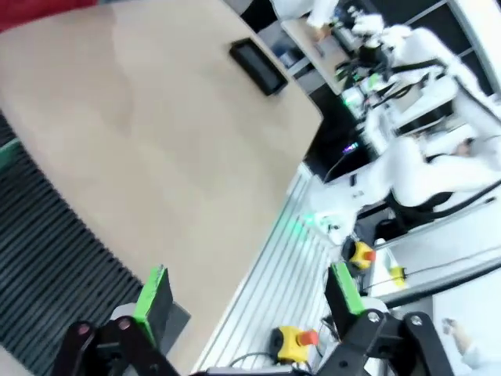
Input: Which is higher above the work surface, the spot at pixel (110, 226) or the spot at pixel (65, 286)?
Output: The spot at pixel (65, 286).
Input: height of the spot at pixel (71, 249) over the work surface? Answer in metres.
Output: Roughly 0.024 m.
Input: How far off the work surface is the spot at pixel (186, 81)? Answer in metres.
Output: Roughly 0.000 m.
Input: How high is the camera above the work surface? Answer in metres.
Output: Roughly 0.350 m.
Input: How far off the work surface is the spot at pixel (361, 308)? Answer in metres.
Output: Roughly 0.299 m.
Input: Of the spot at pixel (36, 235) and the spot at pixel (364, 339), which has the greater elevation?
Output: The spot at pixel (364, 339).
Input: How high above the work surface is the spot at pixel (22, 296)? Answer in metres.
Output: Roughly 0.026 m.
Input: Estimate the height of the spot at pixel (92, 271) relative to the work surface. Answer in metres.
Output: Roughly 0.024 m.
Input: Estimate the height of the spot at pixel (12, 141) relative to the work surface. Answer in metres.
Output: Roughly 0.022 m.
